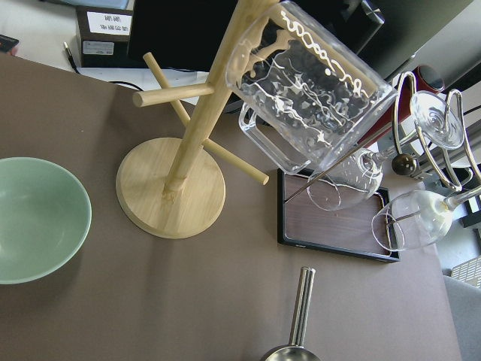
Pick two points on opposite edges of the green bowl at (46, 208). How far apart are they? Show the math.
Real size ~ 12.4 cm
Edges: (45, 160), (45, 274)
Size in pixels = 274 - 160 = 114 px
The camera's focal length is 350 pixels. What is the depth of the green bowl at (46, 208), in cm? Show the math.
Depth = focal length * real size / size in pixels = 350 * 12.4 / 114 = 38.1 cm
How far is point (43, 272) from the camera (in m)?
0.334
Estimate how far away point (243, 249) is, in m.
0.486
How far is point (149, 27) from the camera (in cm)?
47.2
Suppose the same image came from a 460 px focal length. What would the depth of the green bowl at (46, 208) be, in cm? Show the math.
Depth = focal length * real size / size in pixels = 460 * 12.4 / 114 = 50.0 cm
